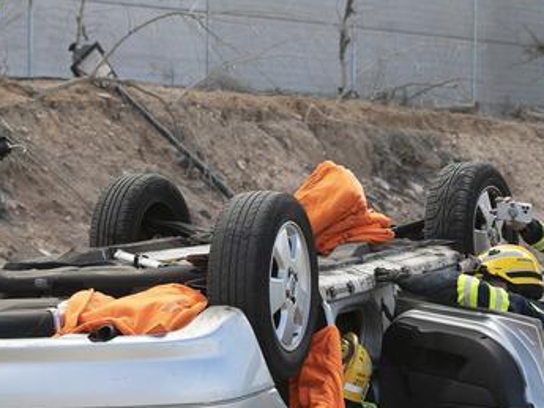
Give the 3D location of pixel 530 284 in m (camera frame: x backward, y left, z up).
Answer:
(-14.06, -1.04, -0.32)

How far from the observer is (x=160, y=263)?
12.1 m

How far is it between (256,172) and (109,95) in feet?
7.33

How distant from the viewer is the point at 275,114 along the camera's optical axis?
4367 centimetres

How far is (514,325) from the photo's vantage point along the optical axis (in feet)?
40.8

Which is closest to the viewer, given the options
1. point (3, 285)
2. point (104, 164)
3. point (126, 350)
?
point (126, 350)

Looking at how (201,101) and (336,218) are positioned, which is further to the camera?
(201,101)

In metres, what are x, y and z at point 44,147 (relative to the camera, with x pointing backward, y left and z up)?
(-34.83, 2.25, 0.56)

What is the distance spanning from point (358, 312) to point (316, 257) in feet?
5.29

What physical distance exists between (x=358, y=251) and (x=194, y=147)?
25.8 meters

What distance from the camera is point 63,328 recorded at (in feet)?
34.7

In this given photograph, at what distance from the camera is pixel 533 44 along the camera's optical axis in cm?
6220

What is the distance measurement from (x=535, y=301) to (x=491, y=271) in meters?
1.26

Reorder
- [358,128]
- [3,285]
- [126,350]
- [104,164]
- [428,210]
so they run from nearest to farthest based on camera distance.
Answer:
1. [126,350]
2. [3,285]
3. [428,210]
4. [104,164]
5. [358,128]

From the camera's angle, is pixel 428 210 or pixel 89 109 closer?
pixel 428 210

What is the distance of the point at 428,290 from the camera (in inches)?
519

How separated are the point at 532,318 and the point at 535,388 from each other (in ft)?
1.98

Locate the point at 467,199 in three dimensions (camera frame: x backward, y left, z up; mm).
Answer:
(-16160, -900, 22)

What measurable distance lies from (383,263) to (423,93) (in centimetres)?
4025

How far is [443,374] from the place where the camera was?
1235 centimetres

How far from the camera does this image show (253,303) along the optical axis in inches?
417

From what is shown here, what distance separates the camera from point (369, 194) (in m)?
44.2

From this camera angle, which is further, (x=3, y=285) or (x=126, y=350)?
(x=3, y=285)
